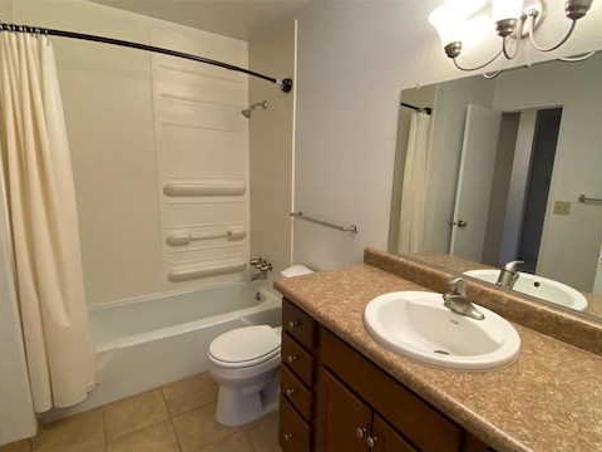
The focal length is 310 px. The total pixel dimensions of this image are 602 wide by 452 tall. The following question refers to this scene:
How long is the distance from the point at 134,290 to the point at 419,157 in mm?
2228

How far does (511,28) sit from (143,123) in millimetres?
2236

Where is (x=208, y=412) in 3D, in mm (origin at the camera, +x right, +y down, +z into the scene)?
(-498, 1038, 1809)

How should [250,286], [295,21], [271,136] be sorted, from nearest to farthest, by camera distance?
[295,21] → [271,136] → [250,286]

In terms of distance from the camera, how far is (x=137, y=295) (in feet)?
8.18

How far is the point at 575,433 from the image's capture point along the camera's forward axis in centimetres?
53

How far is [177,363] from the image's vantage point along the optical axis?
206 cm

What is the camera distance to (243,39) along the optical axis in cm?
251

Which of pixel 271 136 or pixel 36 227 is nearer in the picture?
pixel 36 227

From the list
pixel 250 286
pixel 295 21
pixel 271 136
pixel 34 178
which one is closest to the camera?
pixel 34 178

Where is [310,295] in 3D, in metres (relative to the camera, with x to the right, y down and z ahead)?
(0.04, 0.26, 1.16)

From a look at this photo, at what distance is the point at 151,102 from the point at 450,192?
210 centimetres

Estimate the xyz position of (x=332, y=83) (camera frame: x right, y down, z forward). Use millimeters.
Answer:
(186, -777, 1700)

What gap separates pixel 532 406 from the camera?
1.96ft

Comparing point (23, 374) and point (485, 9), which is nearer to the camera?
point (485, 9)

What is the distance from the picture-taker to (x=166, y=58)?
230cm

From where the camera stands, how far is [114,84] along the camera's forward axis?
7.26 feet

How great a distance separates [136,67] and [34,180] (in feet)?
3.60

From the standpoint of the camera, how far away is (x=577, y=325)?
81 cm

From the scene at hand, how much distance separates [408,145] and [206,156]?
5.60ft

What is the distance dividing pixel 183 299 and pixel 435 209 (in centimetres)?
210

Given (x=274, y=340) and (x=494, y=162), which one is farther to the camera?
(x=274, y=340)

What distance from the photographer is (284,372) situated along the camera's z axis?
1341 mm
